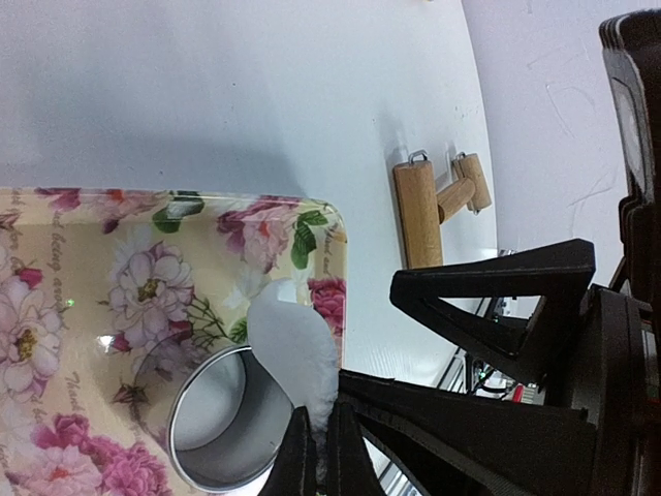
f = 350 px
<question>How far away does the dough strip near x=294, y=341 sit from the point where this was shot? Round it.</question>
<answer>4 inches</answer>
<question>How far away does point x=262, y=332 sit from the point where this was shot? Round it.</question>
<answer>4 inches</answer>
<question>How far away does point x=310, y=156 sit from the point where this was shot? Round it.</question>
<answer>8 inches</answer>
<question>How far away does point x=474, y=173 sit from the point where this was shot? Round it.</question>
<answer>14 inches</answer>
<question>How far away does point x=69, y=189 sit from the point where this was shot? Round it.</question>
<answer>3 inches</answer>
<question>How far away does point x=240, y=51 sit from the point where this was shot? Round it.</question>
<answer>6 inches</answer>
